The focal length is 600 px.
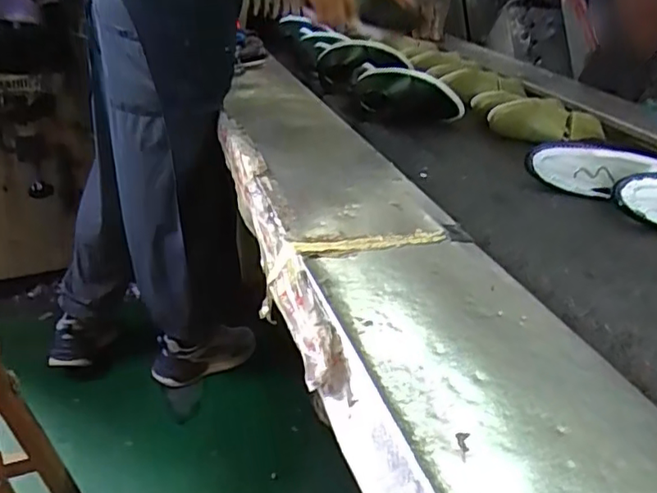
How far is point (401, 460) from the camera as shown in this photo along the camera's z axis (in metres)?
0.412

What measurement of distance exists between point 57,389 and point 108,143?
1.946 feet

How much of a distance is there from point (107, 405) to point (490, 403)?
3.779 ft

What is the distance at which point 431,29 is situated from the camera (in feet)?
8.125

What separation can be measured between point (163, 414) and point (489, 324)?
1.066m

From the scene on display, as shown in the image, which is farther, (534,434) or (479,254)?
(479,254)

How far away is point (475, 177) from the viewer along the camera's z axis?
109.2cm

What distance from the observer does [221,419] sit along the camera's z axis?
1.424 m

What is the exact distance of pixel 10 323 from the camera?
152.1cm

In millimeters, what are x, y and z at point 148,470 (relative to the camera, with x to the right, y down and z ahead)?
(-366, 455, 1217)

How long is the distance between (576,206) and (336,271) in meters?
0.556

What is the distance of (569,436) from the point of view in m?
0.446

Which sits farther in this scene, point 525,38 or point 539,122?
point 525,38

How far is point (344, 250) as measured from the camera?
70.0cm

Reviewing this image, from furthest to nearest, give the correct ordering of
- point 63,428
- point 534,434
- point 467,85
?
point 467,85, point 63,428, point 534,434

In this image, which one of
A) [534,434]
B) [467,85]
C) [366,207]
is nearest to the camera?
[534,434]

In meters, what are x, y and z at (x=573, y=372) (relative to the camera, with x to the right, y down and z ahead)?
(0.215, 0.110, 0.521)

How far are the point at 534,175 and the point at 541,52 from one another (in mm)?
1679

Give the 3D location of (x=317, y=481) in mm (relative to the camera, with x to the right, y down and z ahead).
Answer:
(-24, 487, 1241)

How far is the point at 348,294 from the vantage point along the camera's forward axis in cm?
61.7

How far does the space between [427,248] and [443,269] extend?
0.053 m

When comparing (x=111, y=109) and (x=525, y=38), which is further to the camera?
(x=525, y=38)

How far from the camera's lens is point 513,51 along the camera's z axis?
249.5 centimetres
